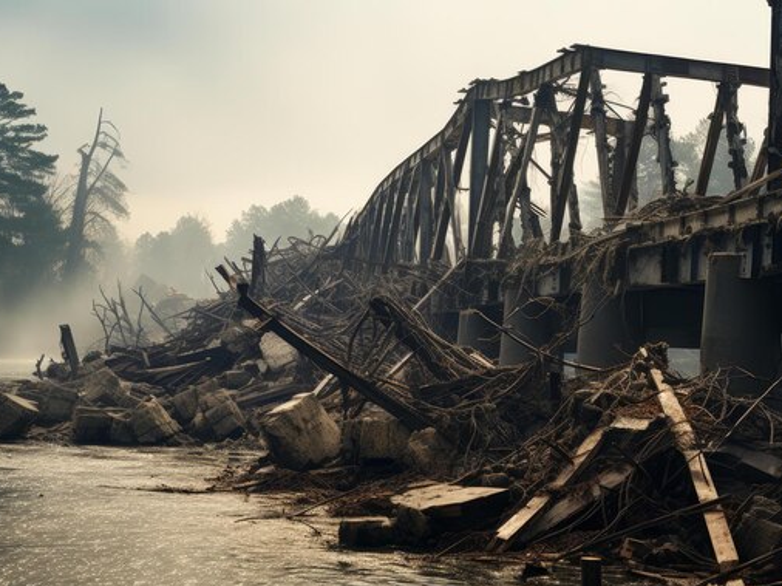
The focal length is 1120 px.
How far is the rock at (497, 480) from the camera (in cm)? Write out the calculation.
Edges: (480, 480), (511, 480)
Physical size ≈ 32.2 cm
Apparent size = 511 - 480 = 31 px
Distance from the camera = focal length * physical size / apparent size = 1120 * 32.2 / 31 = 1163.4 cm
